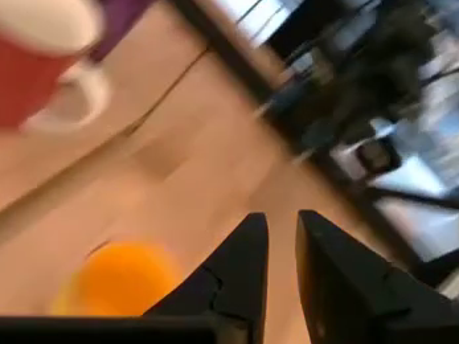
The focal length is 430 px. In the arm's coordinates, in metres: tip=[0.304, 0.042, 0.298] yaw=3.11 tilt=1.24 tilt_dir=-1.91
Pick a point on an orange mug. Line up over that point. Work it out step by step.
Orange mug: at (115, 283)
Spot straight below the gripper: below the image
Offset right in the image ≈ 0.079 m
Offset up in the image ≈ 0.115 m
Image right, in the arm's axes = (cos(yaw), sin(yaw)) = (cos(3.11), sin(3.11)) = (-1.000, 0.032)
Image up, in the arm's axes = (-sin(yaw), cos(yaw)) = (-0.032, -1.000)
Move = offset right × image right + offset up × image up = 0.079 × (-1.000, 0.032) + 0.115 × (-0.032, -1.000) = (-0.083, -0.112) m
New position = tip + move = (0.304, 0.042) + (-0.083, -0.112) = (0.221, -0.070) m
Length of the move = √((-0.083)² + (-0.112)²) = 0.139 m
Lined up already (within 0.02 m)? 0.139 ≥ 0.02, so no
